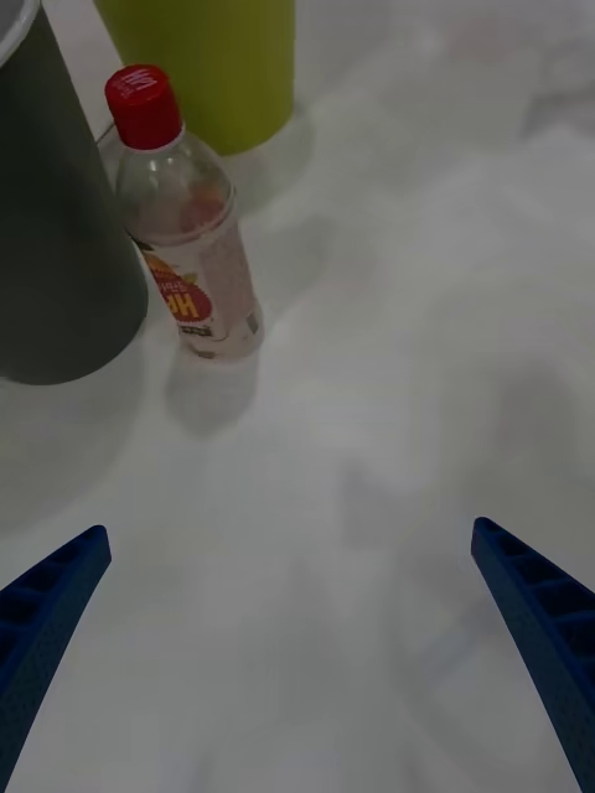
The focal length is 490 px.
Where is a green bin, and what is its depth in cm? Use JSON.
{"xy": [211, 61], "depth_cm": 40.2}
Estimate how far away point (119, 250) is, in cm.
34.7
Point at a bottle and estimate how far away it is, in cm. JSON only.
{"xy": [187, 223], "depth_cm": 26.1}
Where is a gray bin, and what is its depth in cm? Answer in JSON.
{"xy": [51, 237], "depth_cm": 27.9}
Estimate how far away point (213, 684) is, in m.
0.306
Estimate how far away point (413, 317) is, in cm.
39.9
